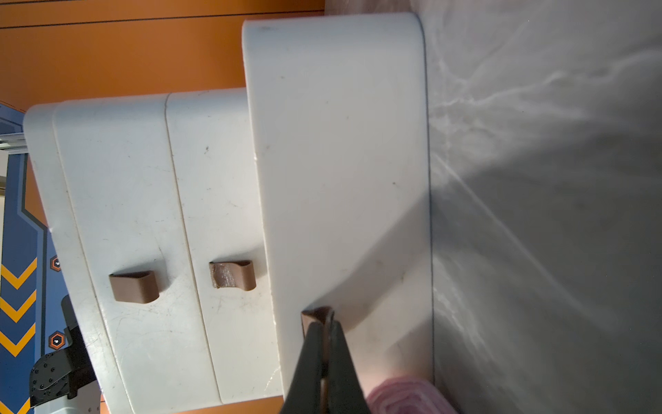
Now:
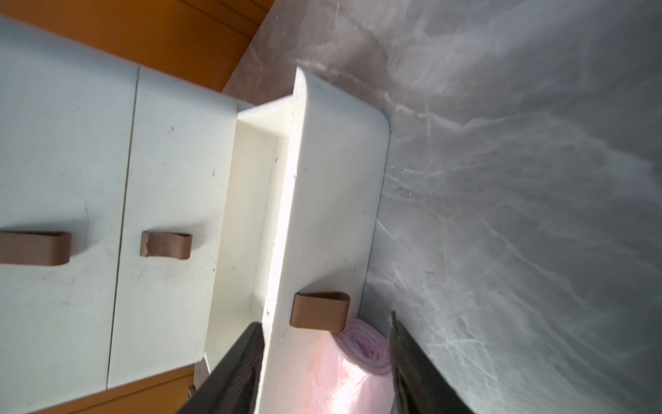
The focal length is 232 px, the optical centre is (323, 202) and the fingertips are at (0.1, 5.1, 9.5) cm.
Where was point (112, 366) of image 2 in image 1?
[220, 387]
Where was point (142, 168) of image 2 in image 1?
[192, 199]
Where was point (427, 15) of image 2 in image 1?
out of view
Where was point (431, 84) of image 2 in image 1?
out of view
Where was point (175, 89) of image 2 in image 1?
[200, 104]
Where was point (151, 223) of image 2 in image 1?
[214, 254]
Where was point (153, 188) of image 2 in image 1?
[207, 217]
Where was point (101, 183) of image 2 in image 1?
[163, 221]
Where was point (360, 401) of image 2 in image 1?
out of view
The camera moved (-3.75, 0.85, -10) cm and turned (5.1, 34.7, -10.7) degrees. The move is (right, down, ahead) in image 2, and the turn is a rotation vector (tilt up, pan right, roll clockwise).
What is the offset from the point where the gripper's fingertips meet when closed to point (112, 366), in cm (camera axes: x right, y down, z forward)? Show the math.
Match in image 1: (220, 387)
Lens distortion: small
With the camera's turn undone = (220, 387) rotated by (-5.1, -34.7, 10.7) degrees = (-204, 564)
Parallax in x = -204 - 112 = -316 px
Pixels from centre = -204 - 323 = -527 px
Depth = (focal length * move right - pixels from centre * move ahead) / parallax = (232 * (-3.75) - (-527) * (-10)) / (-316) = (-870 - 5270) / (-316) = -6140 / (-316) = 19.4 cm
Right of the camera: about -17.7 cm
Down from the camera: about 12.8 cm
Offset = (right, down, depth) - fingertips = (-17.7, 12.8, 19.4) - (0.1, 5.1, 9.5) = (-17.8, 7.7, 9.9) cm
Would the fingertips close on that exact spot? no
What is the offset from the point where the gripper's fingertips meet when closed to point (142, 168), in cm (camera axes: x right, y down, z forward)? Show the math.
Match in image 1: (192, 199)
Lens distortion: small
With the camera's turn undone = (192, 199) rotated by (-5.1, -34.7, 10.7) degrees = (-147, 157)
Parallax in x = -147 - 142 = -289 px
Pixels from centre = -147 - 323 = -470 px
Depth = (focal length * move right - pixels from centre * move ahead) / parallax = (232 * (-3.75) - (-470) * (-10)) / (-289) = (-870 - 4700) / (-289) = -5570 / (-289) = 19.3 cm
Right of the camera: about -15.1 cm
Down from the camera: about -2.6 cm
Offset = (right, down, depth) - fingertips = (-15.1, -2.6, 19.3) - (0.1, 5.1, 9.5) = (-15.2, -7.7, 9.8) cm
Would the fingertips close on that exact spot? no
